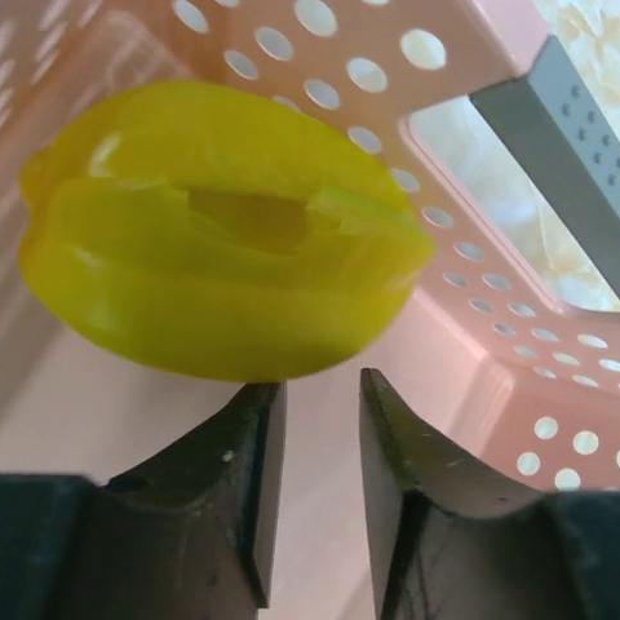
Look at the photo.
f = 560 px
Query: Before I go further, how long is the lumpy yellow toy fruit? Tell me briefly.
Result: 3.3 inches end to end.
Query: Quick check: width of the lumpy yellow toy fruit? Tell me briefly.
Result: 2.3 inches wide.
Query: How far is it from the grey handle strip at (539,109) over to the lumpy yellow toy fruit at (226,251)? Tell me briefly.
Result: 2.4 inches
